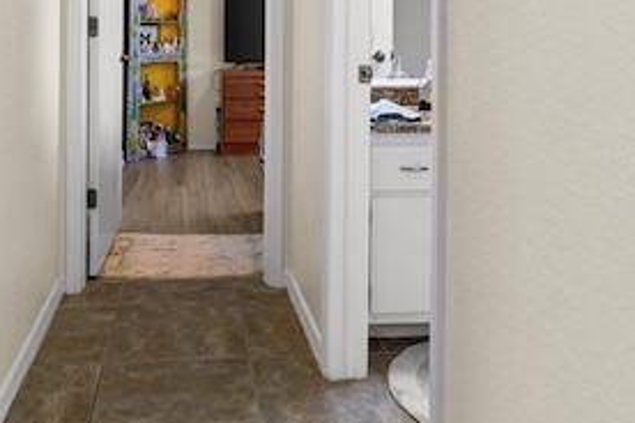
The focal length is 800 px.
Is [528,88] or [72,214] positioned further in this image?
[72,214]

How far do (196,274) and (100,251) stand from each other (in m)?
0.44

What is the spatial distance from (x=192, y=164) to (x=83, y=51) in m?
3.99

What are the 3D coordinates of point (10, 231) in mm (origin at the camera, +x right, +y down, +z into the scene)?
(-878, 56, 2222)

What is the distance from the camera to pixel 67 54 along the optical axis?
3173 mm

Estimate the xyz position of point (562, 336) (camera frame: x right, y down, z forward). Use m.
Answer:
(0.27, 0.14, 0.94)

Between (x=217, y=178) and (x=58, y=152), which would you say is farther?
(x=217, y=178)

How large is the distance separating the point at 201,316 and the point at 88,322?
418mm

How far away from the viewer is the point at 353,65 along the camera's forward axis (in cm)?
235

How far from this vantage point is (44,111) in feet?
9.26

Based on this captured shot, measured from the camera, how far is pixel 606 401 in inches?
33.6

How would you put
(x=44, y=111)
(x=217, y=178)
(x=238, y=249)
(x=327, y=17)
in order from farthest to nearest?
(x=217, y=178), (x=238, y=249), (x=44, y=111), (x=327, y=17)

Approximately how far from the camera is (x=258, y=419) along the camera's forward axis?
2207 millimetres

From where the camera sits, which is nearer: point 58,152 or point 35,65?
point 35,65

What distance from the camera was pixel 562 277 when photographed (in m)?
0.94

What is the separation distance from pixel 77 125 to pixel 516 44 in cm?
250

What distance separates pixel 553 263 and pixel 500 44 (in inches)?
12.3

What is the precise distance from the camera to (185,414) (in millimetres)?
2208

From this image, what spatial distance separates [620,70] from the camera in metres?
0.80

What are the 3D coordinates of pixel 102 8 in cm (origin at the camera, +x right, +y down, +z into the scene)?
(-93, -88, 335)

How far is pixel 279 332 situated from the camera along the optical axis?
9.52 feet

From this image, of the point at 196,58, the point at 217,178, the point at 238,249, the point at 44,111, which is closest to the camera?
the point at 44,111

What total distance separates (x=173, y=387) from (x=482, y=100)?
154 cm
